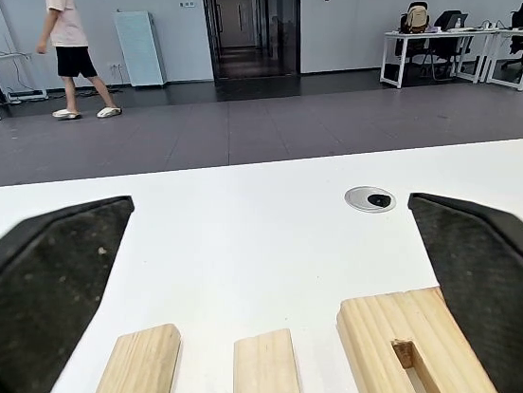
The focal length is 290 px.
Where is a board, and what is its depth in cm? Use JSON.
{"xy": [135, 382], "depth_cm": 16.3}
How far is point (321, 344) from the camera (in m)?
0.20
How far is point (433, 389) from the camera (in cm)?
15.6
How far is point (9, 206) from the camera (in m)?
0.40
